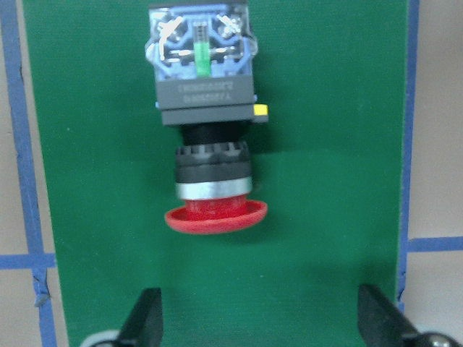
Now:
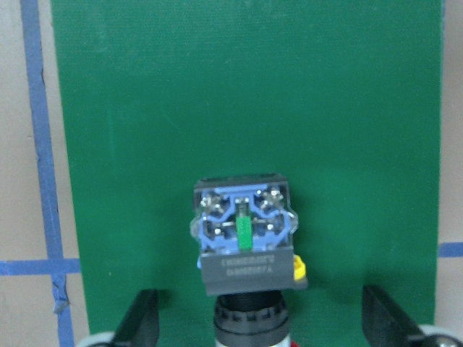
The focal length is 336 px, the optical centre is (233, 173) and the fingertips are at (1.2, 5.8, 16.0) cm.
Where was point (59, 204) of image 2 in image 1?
[38, 199]
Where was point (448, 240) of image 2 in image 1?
[418, 235]
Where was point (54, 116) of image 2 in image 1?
[33, 112]
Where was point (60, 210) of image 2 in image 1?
[39, 205]
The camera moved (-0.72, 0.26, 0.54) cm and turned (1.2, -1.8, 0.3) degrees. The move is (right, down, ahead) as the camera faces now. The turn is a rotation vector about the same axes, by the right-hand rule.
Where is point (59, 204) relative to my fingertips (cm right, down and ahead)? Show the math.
In image 1: (38, 199)
Lens distortion: small
Without the rotation = (38, 199) rotated by (-1.2, 1.8, -0.3) degrees = (52, 207)
Parallax in x = 52 - 59 = -7 px, too small to triangulate
Depth by eye ≈ 21.0 cm
Right of the camera = (x - centre x) × depth / focal length = (59 - 233) × 21.0 / 336 = -10.9 cm
Down from the camera = (y - centre y) × depth / focal length = (204 - 173) × 21.0 / 336 = 1.9 cm
Offset = (right, down, depth) - fingertips = (-10.9, 1.9, 21.0) - (1.2, 5.8, 16.0) = (-12.1, -3.9, 5.0) cm
If I closed now, would that point be between the fingertips? no
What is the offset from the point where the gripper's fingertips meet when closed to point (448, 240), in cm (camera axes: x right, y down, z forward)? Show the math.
In image 1: (418, 235)
Lens distortion: small, but the shift is too small to rely on once the turn is undone
Depth by eye ≈ 21.4 cm
Right of the camera = (x - centre x) × depth / focal length = (448 - 233) × 21.4 / 336 = 13.7 cm
Down from the camera = (y - centre y) × depth / focal length = (240 - 173) × 21.4 / 336 = 4.3 cm
Offset = (right, down, depth) - fingertips = (13.7, 4.3, 21.4) - (1.2, 5.8, 16.0) = (12.5, -1.5, 5.4) cm
If I closed now, would that point be between the fingertips? no
